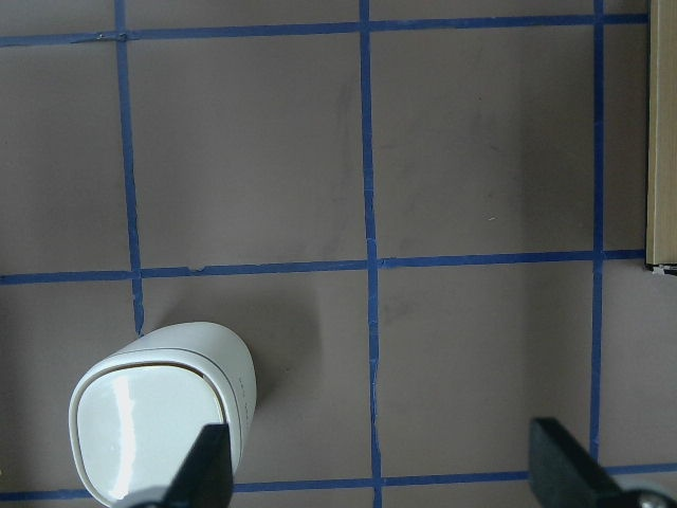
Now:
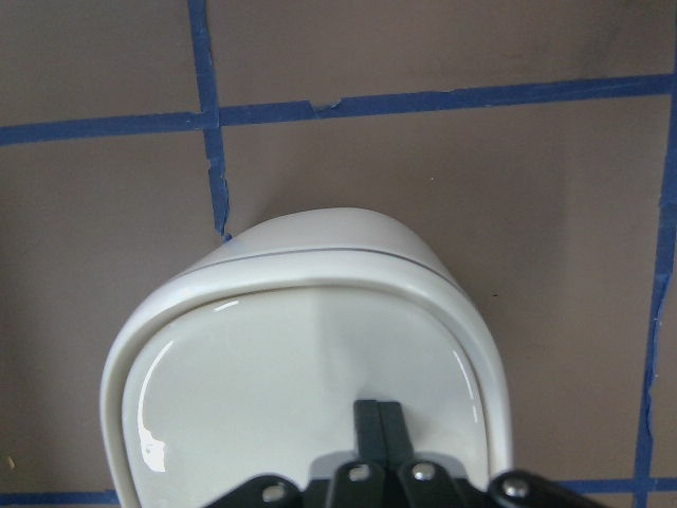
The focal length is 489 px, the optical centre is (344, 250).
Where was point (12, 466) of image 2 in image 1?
[0, 474]
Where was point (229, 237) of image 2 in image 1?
[142, 335]
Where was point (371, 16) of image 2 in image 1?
[219, 228]
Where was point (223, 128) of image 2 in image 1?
[142, 279]
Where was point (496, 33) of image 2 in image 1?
[280, 238]
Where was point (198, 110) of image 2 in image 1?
[129, 270]
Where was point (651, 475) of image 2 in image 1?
[382, 476]
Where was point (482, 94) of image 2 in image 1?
[275, 266]
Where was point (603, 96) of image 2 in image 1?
[334, 269]
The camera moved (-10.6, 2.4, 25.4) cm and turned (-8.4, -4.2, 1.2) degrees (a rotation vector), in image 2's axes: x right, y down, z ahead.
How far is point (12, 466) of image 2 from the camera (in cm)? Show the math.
Match in image 1: (0, 474)
Lens distortion: small
Corrected for the turn = (0, 474) rotated by (8.4, 4.2, -1.2) degrees = (71, 390)
Disparity in y = 390 - 466 = -76 px
Pixels from centre = 390 - 250 = 140 px
Depth = (focal length * move down - pixels from centre * move ahead) / disparity = (489 * 2.4 - 140 * 25.4) / (-76) = (1173.6 - 3556) / (-76) = -2382.4 / (-76) = 31.3 cm
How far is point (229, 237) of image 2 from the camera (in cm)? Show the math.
Match in image 1: (142, 335)
Lens distortion: small
Corrected for the turn = (142, 335) rotated by (8.4, 4.2, -1.2) degrees = (186, 265)
Disparity in x = 186 - 229 = -43 px
Pixels from centre = 186 - 344 = -158 px
Depth = (focal length * move right - pixels from centre * move ahead) / disparity = (489 * (-10.6) - (-158) * 25.4) / (-43) = (-5183.4 - (-4013.2)) / (-43) = -1170.2 / (-43) = 27.2 cm
